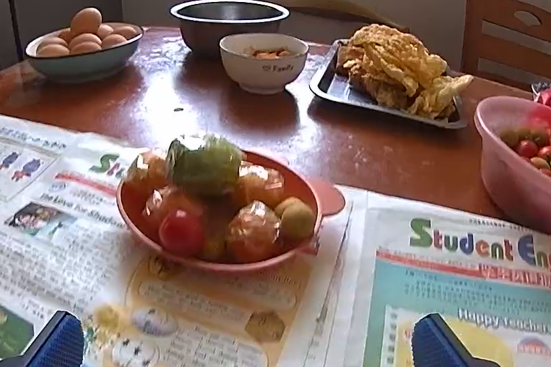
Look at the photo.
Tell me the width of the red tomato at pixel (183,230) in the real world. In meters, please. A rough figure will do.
Roughly 0.03 meters.

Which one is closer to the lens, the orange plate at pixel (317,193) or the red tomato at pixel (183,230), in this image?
The nearer one is the red tomato.

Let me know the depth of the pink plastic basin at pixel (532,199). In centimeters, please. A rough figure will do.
I'd estimate 29 centimeters.

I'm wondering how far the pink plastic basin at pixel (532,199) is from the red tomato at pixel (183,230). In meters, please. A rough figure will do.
Approximately 0.29 meters.

